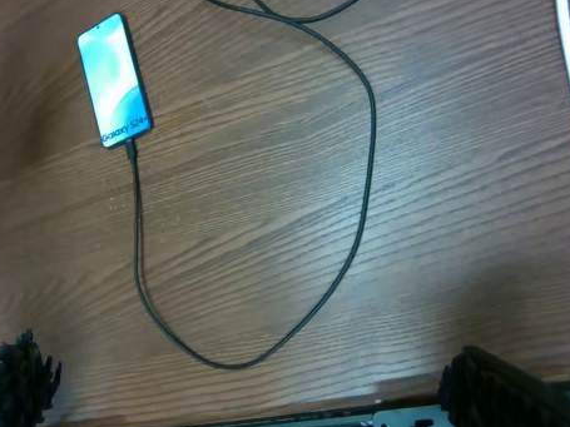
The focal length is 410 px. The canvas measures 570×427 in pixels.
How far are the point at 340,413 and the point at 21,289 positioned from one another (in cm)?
45.0

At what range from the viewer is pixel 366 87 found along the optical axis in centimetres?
40.8

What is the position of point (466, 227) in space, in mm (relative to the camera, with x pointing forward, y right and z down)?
(381, 164, 13)

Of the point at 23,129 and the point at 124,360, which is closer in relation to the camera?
the point at 124,360

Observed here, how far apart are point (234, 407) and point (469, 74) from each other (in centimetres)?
41.2

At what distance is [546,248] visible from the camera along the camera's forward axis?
0.363 meters

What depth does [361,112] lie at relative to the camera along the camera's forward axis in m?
0.411

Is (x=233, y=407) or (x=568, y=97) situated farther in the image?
(x=233, y=407)

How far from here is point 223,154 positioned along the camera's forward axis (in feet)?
1.483

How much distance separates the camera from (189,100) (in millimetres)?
467

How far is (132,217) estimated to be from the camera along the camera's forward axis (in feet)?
1.592

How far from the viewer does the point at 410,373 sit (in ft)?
1.285

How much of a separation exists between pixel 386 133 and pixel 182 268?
0.874 feet

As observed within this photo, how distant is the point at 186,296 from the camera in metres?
0.462

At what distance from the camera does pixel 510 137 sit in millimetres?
373

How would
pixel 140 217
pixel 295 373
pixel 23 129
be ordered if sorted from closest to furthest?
pixel 295 373 → pixel 140 217 → pixel 23 129

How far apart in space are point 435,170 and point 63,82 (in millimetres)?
477

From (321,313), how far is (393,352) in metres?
0.077

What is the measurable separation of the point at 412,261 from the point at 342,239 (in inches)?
2.71

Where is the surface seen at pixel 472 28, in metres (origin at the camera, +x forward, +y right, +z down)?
(0.384, 0.172, -0.170)

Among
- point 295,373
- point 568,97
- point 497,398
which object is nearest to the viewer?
point 497,398

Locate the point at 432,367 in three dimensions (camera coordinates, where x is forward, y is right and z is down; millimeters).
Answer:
(386, 137, 144)

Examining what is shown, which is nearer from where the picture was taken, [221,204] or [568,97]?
[568,97]
